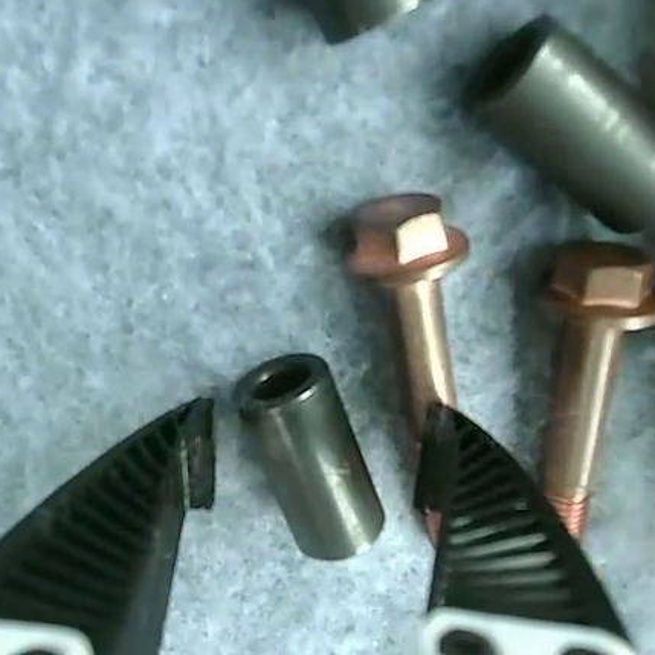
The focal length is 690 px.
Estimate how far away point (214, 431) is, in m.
0.117
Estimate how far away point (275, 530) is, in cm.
13.1
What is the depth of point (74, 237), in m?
0.109
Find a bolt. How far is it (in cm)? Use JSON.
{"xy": [416, 290], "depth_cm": 11.0}
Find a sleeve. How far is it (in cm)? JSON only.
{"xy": [309, 458], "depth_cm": 11.2}
